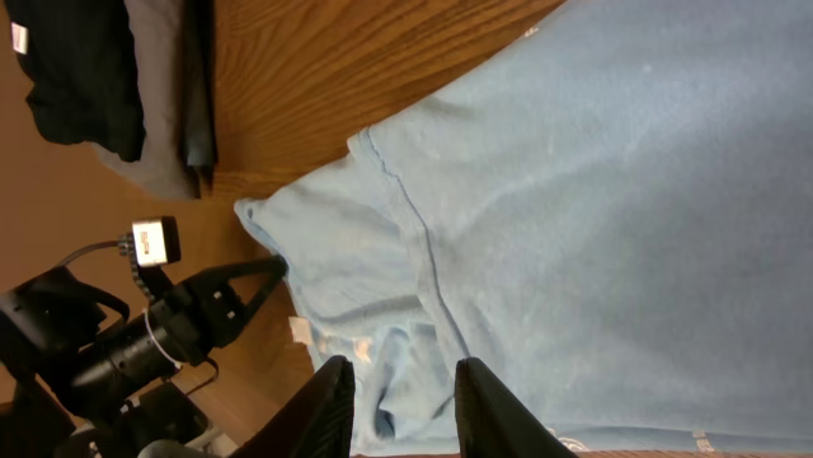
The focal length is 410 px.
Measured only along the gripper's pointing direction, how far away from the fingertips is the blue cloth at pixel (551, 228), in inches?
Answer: 4.8 in
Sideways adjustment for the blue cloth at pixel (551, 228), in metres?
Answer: Right: 0.076 m
